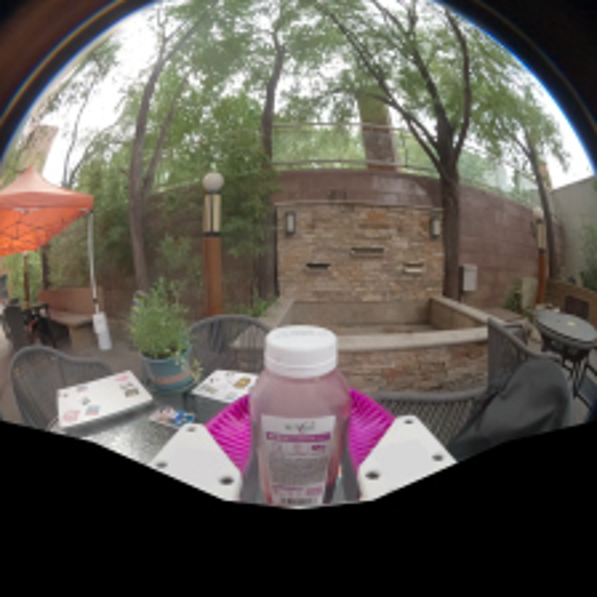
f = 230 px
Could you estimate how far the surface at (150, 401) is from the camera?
The camera is 51 cm from the surface at (150, 401).
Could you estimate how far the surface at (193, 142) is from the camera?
The camera is 237 cm from the surface at (193, 142).
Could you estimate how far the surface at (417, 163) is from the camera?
The camera is 287 cm from the surface at (417, 163).
